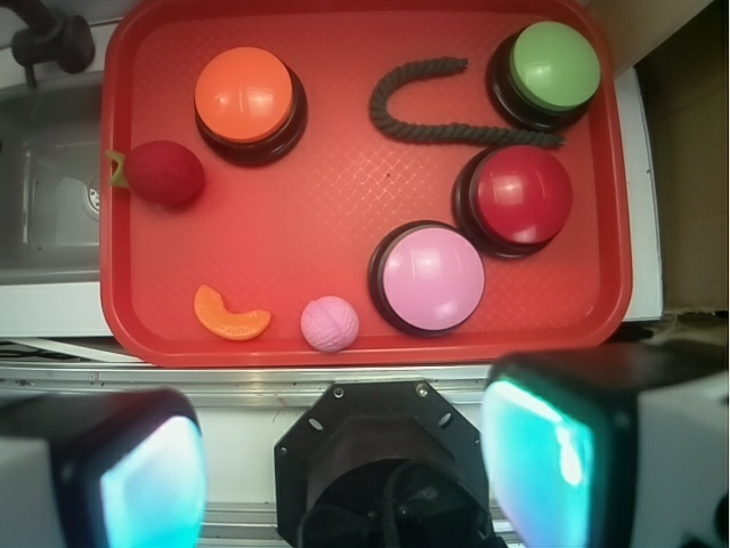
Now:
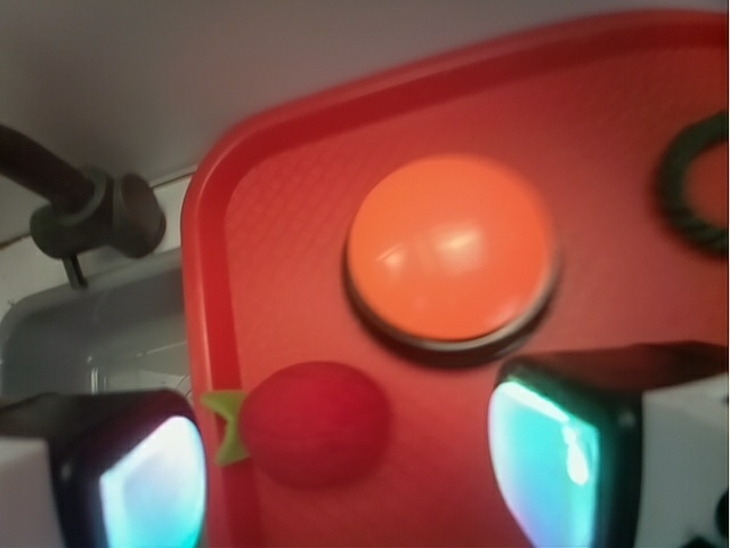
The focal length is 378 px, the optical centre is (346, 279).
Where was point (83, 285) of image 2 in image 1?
[34, 86]
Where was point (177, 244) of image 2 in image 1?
[101, 69]
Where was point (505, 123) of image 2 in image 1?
[314, 38]
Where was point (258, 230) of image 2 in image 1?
[154, 69]
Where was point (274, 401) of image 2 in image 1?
[144, 152]
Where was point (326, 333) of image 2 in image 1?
[183, 137]
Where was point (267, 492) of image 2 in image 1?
[137, 215]
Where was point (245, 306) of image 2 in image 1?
[139, 114]
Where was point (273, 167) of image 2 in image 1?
[171, 30]
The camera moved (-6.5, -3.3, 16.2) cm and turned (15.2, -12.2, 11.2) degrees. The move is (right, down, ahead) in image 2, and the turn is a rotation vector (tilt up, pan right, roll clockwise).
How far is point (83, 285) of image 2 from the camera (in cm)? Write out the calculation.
In image 1: (34, 86)
Lens distortion: too large to triangulate
Estimated depth ≈ 21.1 cm
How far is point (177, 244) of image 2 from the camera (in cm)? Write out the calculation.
In image 1: (101, 69)
Lens distortion: too large to triangulate
Estimated depth ≈ 21.3 cm
